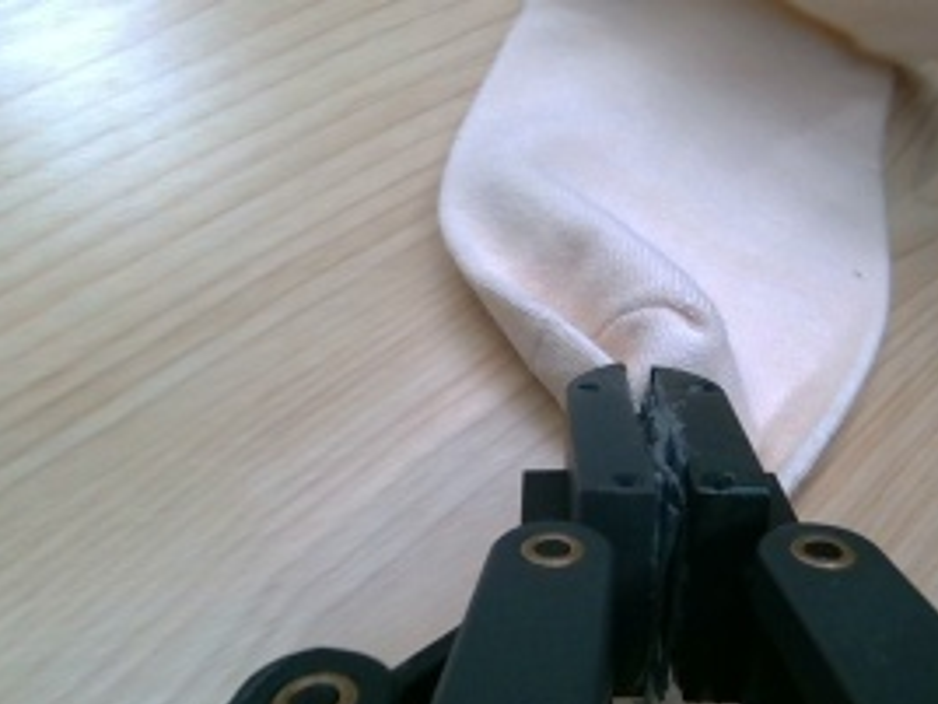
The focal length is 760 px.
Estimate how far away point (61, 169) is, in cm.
12.5
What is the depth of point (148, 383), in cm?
11.0
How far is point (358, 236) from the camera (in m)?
0.127
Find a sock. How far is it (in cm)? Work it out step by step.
Location: (680, 225)
Edges: (467, 121), (887, 286)
Size in pixels = √((887 − 467)² + (286 − 121)²) = 451 px
Real size ≈ 8.3 cm
Depth = focal length × real size ÷ size in pixels = 760 × 8.3 ÷ 451 = 14.0 cm
